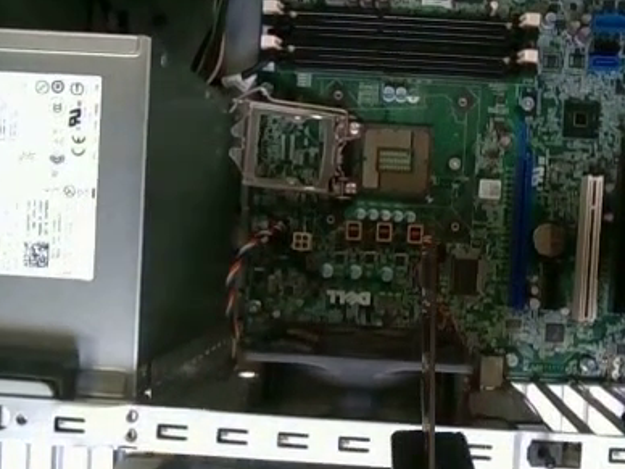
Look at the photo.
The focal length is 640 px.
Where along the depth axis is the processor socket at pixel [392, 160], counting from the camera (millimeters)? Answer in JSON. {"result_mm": 380}
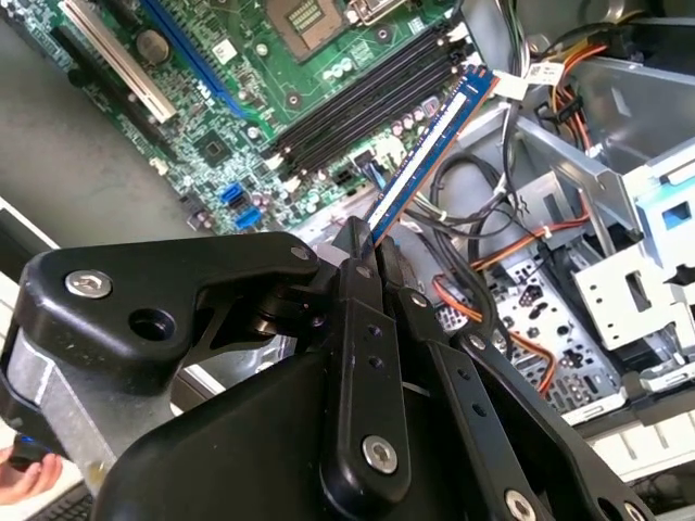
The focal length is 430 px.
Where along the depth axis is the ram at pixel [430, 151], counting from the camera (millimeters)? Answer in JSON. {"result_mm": 152}
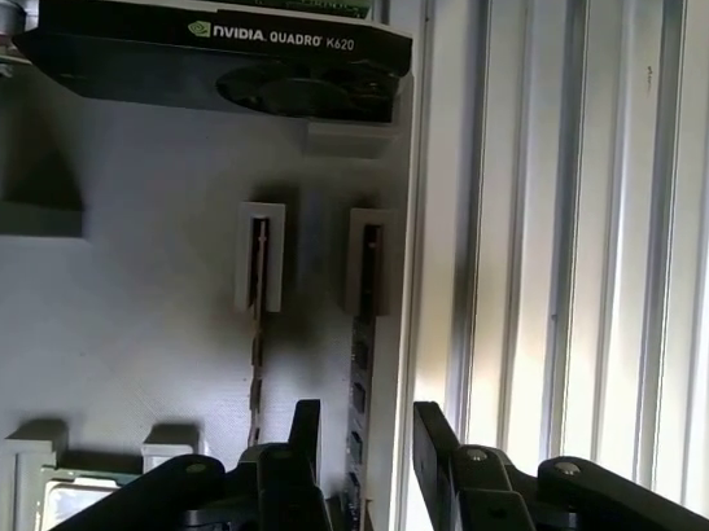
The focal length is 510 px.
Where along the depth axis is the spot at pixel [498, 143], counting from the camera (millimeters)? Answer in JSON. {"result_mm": 198}
